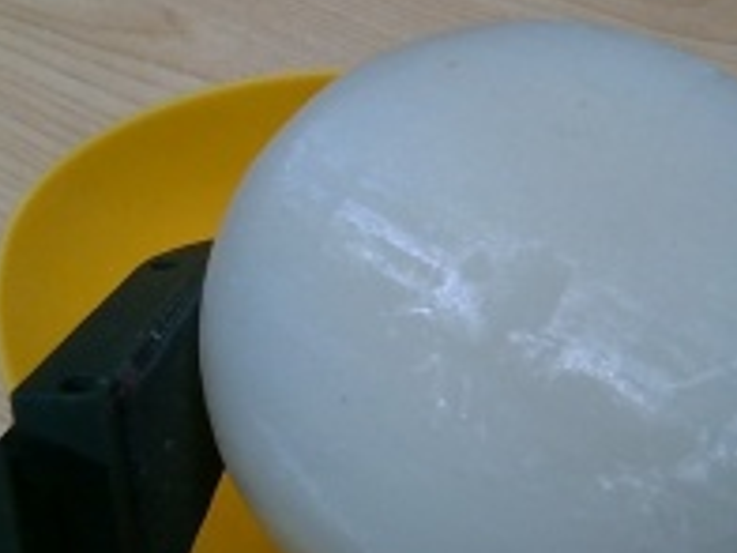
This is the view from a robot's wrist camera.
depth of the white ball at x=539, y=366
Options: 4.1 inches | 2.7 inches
2.7 inches

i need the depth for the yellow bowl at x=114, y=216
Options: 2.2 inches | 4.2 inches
4.2 inches

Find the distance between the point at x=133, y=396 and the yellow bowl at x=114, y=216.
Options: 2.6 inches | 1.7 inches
1.7 inches

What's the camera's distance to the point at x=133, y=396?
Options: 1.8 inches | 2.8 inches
2.8 inches

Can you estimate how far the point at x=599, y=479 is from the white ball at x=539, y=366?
0.4 inches

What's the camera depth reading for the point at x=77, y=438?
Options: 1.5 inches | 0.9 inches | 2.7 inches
2.7 inches

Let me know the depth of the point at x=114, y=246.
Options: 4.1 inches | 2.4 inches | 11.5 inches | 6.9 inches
4.1 inches

